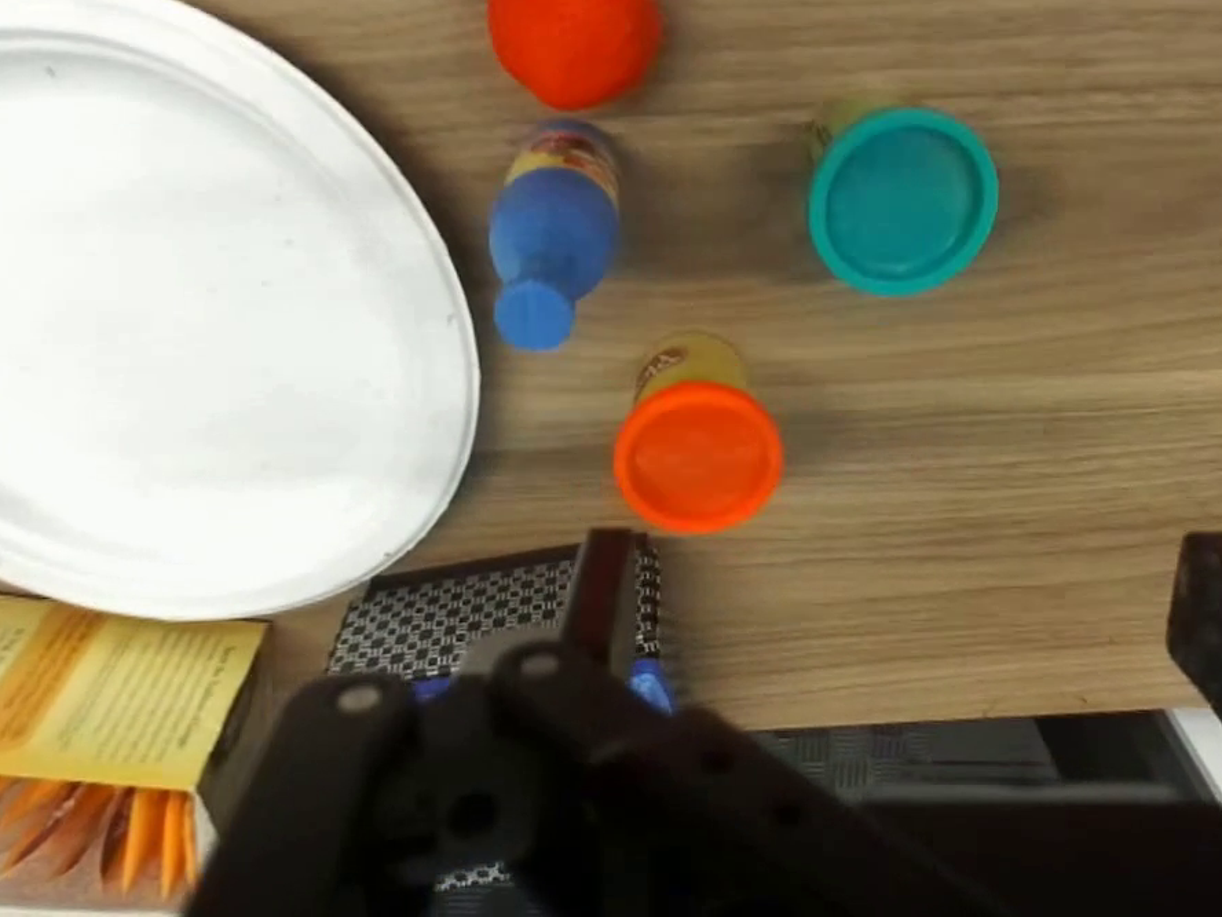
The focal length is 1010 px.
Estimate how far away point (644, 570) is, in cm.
35.7
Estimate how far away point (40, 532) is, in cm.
35.1
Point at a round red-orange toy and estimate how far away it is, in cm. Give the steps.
Position in the image: (575, 19)
Endpoints: (489, 19), (661, 19)
Apparent span = 661 - 489 = 172 px
Actual span ≈ 4.4 cm
Depth = focal length · actual span / apparent span = 1010 · 4.4 / 172 = 25.8 cm
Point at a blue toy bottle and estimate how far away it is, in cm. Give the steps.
Position in the image: (556, 209)
Endpoints: (489, 235), (618, 235)
Apparent span = 618 - 489 = 129 px
Actual span ≈ 3.2 cm
Depth = focal length · actual span / apparent span = 1010 · 3.2 / 129 = 25.1 cm
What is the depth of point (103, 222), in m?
0.309
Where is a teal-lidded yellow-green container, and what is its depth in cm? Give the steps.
Position in the image: (906, 178)
Endpoints: (900, 295), (906, 104)
Apparent span = √((906 - 900)² + (295 - 104)²) = 191 px
Actual span ≈ 5.1 cm
Depth = focal length · actual span / apparent span = 1010 · 5.1 / 191 = 27.0 cm
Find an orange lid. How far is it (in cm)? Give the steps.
Position in the image: (697, 446)
Endpoints: (615, 457), (782, 457)
Apparent span = 782 - 615 = 167 px
Actual span ≈ 5.0 cm
Depth = focal length · actual span / apparent span = 1010 · 5.0 / 167 = 30.2 cm
